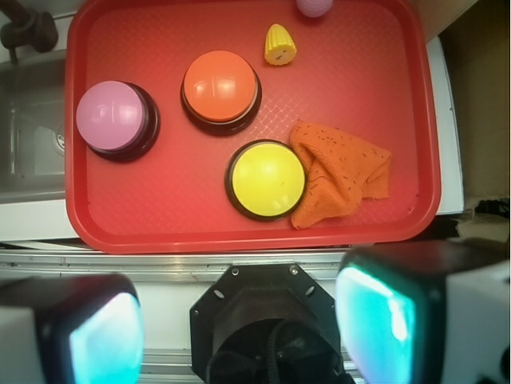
The breadth of the yellow button at 267,180 is about 8.1cm.
The orange-topped button at 221,85 is approximately 7.4cm in width.
Checking the orange cloth against the red tray, the farther from the camera turns out to be the red tray.
The yellow button at 267,180 lies at a distance from the red tray at 375,96 of about 16.6cm.
